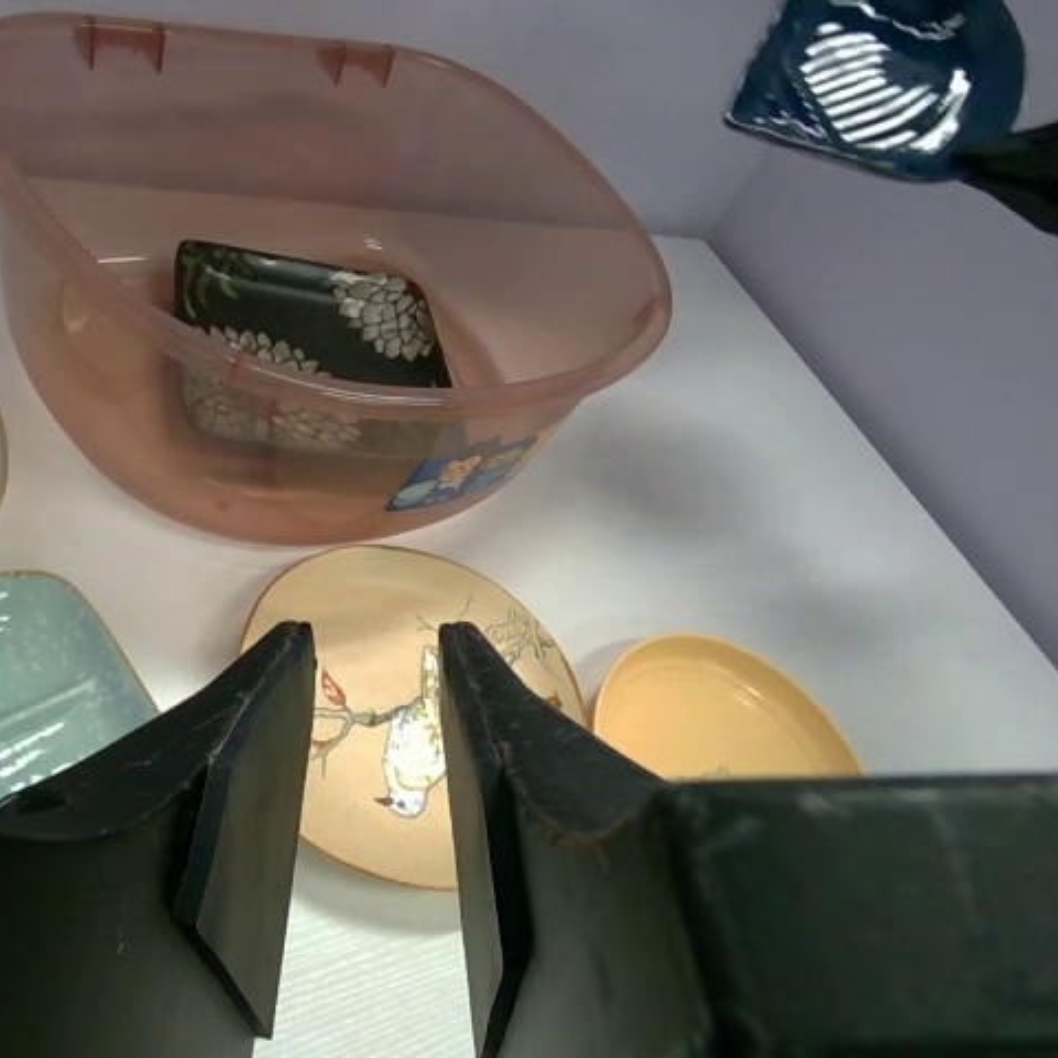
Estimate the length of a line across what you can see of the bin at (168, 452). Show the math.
Real size ≈ 37.4 cm
Edges: (0, 261), (665, 327)
Size in pixels = √((665 − 0)² + (327 − 261)²) = 668 px
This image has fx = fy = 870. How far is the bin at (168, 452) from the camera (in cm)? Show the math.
Distance from the camera = focal length × real size ÷ size in pixels = 870 × 37.4 ÷ 668 = 48.7 cm
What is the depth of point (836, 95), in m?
0.483
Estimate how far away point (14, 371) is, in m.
0.517
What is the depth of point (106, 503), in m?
0.485
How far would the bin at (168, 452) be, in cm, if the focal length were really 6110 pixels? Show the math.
Distance from the camera = focal length × real size ÷ size in pixels = 6110 × 37.4 ÷ 668 = 342.1 cm
